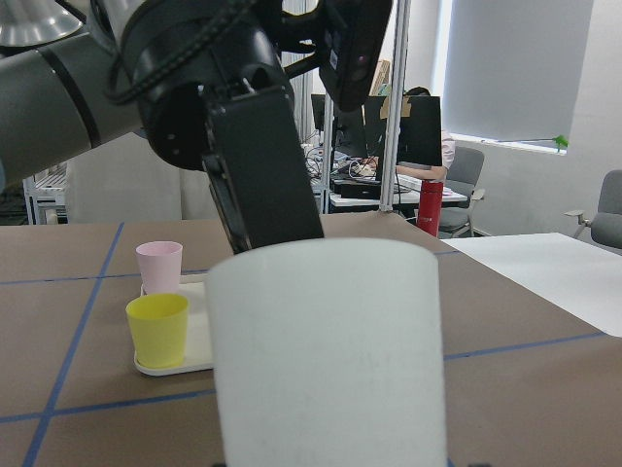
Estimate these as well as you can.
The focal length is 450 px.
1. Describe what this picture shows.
A robot arm reaches over a brown table marked with blue lines, with a large white object up close, small cups by a white tray, and an office area behind.
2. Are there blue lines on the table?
Yes, there are blue lines on the table.
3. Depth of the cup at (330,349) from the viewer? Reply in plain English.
Seen from the camera, the cup at (330,349) lies at a depth of 0.110 m.
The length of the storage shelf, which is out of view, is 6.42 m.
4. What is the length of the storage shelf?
The storage shelf is 6.42 m long.
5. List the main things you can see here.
Robot arm, cups, white tray, table, chairs, monitors, red cylinder
